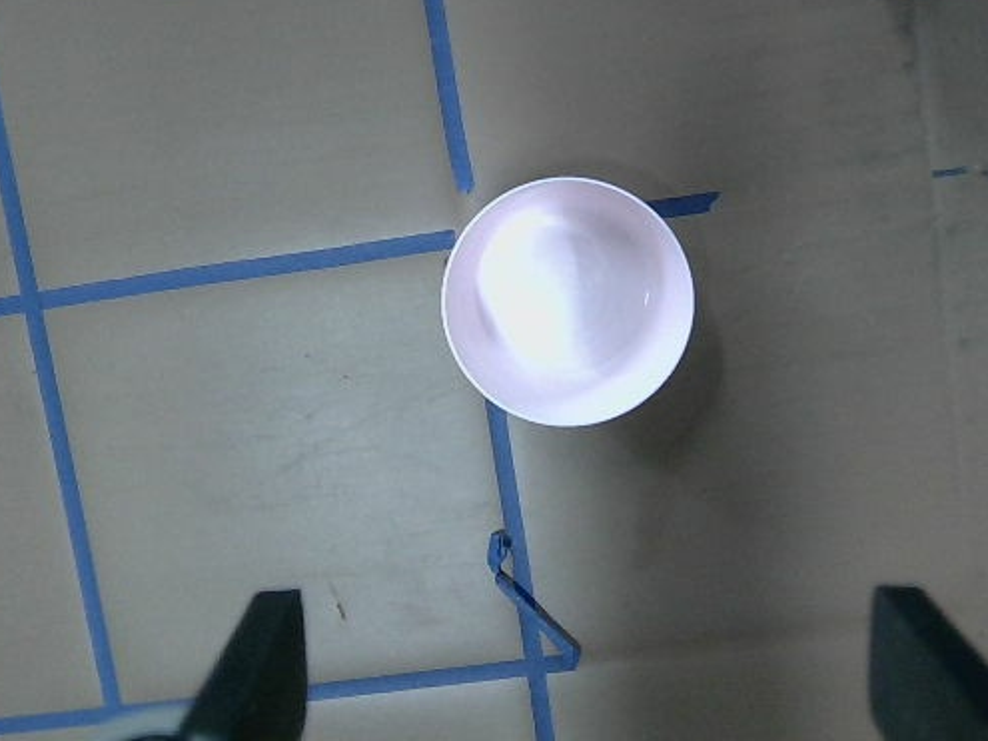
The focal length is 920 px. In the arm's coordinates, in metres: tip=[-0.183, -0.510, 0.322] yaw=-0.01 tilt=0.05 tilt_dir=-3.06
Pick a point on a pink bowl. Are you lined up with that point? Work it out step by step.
Pink bowl: at (567, 300)
Spot straight below the gripper: (574, 308)
Gap right in the picture ≈ -0.003 m
Gap up in the picture ≈ 0.004 m
Picture right, in the arm's axes = (cos(yaw), sin(yaw)) = (cos(-0.01), sin(-0.01)) = (1.000, -0.010)
Picture up, in the arm's axes = (-sin(yaw), cos(yaw)) = (0.010, 1.000)
Move = gap right × picture right + gap up × picture up = -0.003 × (1.000, -0.010) + 0.004 × (0.010, 1.000) = (-0.003, 0.004) m
Target = tip + move = (-0.183, -0.510) + (-0.003, 0.004) = (-0.186, -0.506) m
Length of the move = √((-0.003)² + 0.004²) = 0.005 m
Lined up (within 0.02 m)? 0.005 < 0.02, so yes
